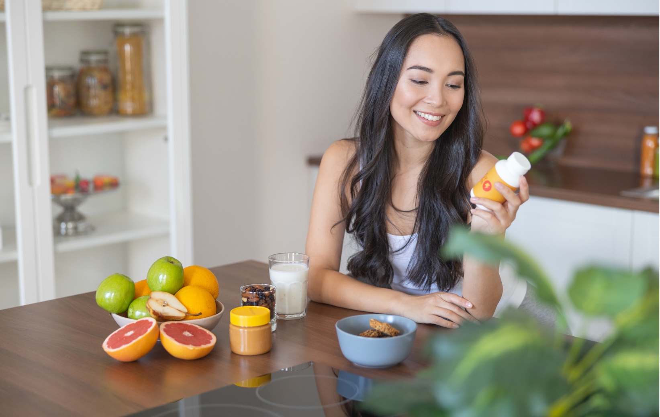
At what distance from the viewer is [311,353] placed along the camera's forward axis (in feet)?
3.54

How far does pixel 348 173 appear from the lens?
1678 mm

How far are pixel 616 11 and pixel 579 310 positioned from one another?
2.27 metres

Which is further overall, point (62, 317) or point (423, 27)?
point (423, 27)

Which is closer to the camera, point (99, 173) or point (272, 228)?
point (99, 173)

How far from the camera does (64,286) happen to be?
237 centimetres

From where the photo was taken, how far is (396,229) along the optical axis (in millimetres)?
1672

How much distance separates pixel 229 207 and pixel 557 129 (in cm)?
147

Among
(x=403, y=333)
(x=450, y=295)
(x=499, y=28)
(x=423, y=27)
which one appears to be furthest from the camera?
(x=499, y=28)

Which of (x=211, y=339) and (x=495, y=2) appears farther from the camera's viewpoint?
(x=495, y=2)

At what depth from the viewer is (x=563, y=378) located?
15.1 inches

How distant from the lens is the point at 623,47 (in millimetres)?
2756

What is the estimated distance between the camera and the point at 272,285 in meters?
1.29

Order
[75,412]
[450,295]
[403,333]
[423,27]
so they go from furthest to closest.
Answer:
1. [423,27]
2. [450,295]
3. [403,333]
4. [75,412]

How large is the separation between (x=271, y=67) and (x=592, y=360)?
2676mm

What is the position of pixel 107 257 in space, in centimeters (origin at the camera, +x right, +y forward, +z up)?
(-83, 251, -18)

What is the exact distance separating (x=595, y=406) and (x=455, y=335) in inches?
4.1

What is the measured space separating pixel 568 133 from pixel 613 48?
1.26 ft

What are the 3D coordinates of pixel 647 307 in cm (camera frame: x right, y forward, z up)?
(18, 38, -6)

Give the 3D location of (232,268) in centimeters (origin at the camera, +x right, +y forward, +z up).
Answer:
(-23, 157, -14)

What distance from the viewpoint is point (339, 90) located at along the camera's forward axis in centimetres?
324

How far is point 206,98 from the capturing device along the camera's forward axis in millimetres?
2773

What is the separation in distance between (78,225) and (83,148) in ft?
0.91
